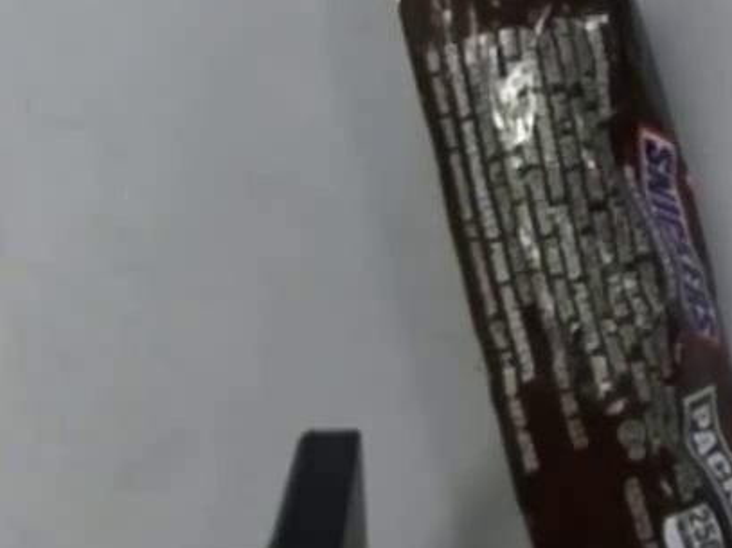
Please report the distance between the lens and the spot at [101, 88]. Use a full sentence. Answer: The depth of the spot at [101, 88] is 20.9 cm.
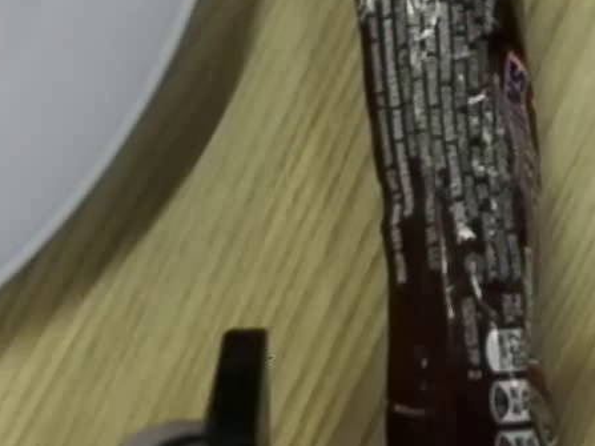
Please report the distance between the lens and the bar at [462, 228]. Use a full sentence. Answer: The depth of the bar at [462, 228] is 16.9 cm.
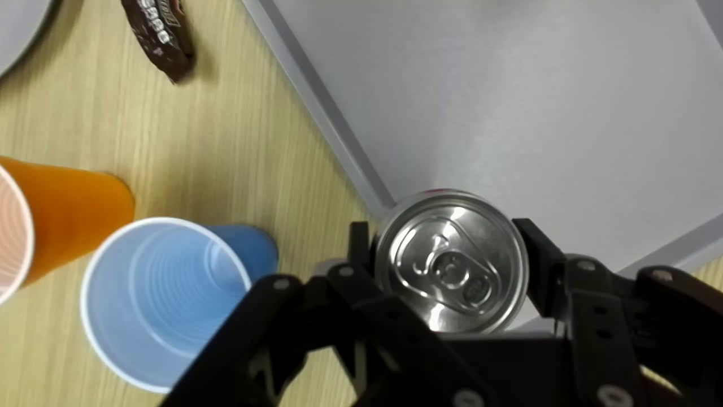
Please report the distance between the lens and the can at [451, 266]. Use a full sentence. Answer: The depth of the can at [451, 266] is 15.3 cm.
